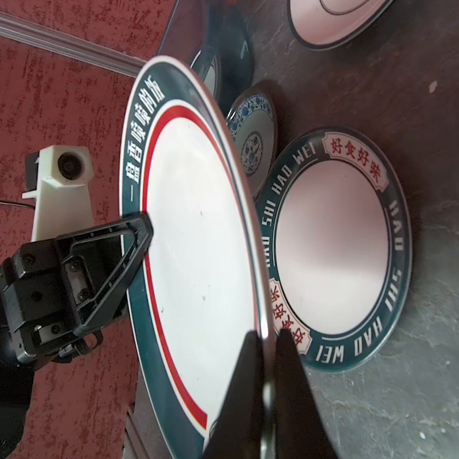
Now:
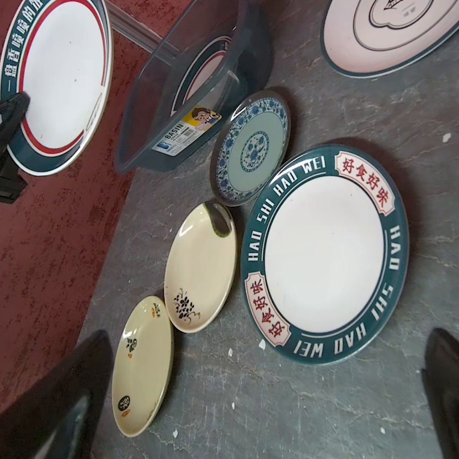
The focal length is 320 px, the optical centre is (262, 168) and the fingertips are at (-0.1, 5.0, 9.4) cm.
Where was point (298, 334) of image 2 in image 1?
[319, 338]
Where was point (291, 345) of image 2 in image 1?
[313, 352]
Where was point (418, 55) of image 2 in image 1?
[385, 3]
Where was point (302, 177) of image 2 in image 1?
[296, 169]
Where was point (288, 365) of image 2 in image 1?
[316, 373]
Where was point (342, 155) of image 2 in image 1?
[328, 136]
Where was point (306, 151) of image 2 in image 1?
[294, 141]
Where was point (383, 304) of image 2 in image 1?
[395, 292]
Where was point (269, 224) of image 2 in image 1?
[274, 226]
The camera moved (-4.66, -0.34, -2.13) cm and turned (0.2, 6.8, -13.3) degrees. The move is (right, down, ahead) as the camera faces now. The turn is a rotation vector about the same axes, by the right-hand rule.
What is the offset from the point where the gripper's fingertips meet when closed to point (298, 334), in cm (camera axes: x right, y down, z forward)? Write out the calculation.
Same point in image 1: (319, 338)
Lens distortion: small
Corrected for the turn = (319, 338) rotated by (-0.2, -6.8, 13.3) degrees = (241, 342)
Shift in x = 241 - 298 = -57 px
Pixels from centre = 241 - 262 = -21 px
Depth = (focal length × move right - pixels from centre × move ahead) / shift = (320 × (-4.66) - (-21) × (-2.13)) / (-57) = (-1491.2 - 44.73) / (-57) = -1535.93 / (-57) = 26.9 cm
Right of the camera ≈ 3.0 cm
Down from the camera ≈ 13.0 cm
Offset = (right, down, depth) - fingertips = (3.0, 13.0, 26.9) - (-0.1, 5.0, 9.4) = (3.1, 8.0, 17.5) cm
Between the fingers? no
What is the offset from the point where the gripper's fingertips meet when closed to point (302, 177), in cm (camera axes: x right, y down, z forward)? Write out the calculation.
Same point in image 1: (296, 169)
Lens distortion: small
Corrected for the turn = (296, 169) rotated by (-0.2, -6.8, 13.3) degrees = (257, 173)
Shift in x = 257 - 302 = -45 px
Pixels from centre = 257 - 262 = -5 px
Depth = (focal length × move right - pixels from centre × move ahead) / shift = (320 × (-4.66) - (-5) × (-2.13)) / (-45) = (-1491.2 - 10.65) / (-45) = -1501.85 / (-45) = 33.4 cm
Right of the camera ≈ 4.1 cm
Down from the camera ≈ 0.8 cm
Offset = (right, down, depth) - fingertips = (4.1, 0.8, 33.4) - (-0.1, 5.0, 9.4) = (4.2, -4.2, 24.0) cm
Between the fingers? no
